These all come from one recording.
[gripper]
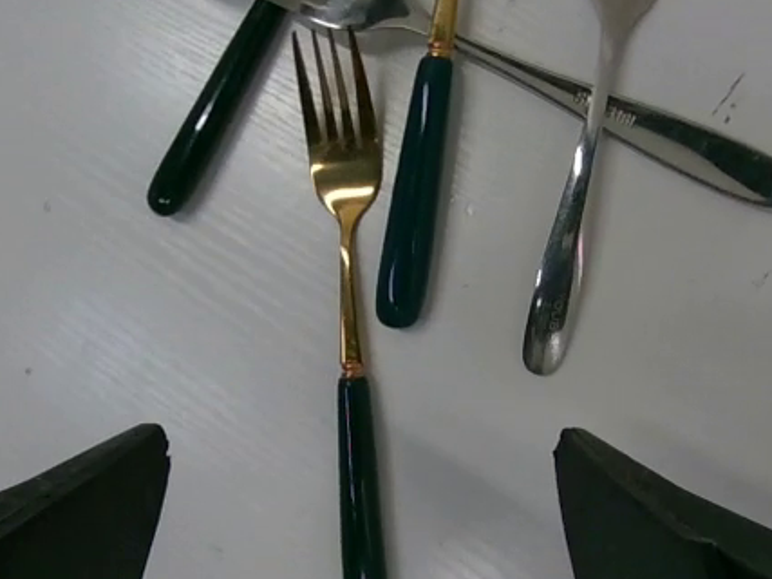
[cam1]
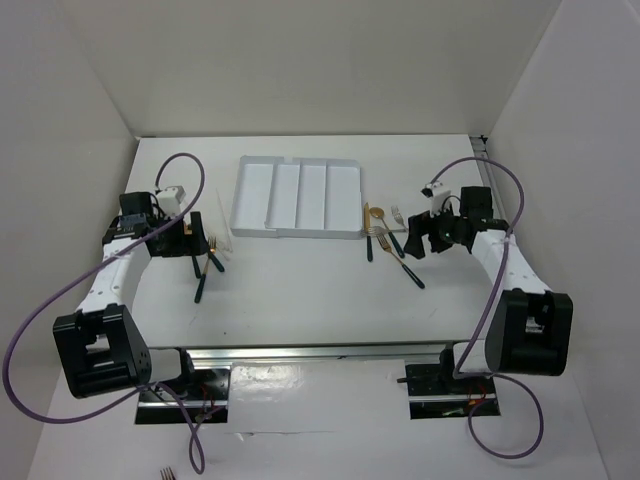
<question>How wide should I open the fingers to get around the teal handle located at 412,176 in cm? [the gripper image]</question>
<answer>1.5 cm</answer>
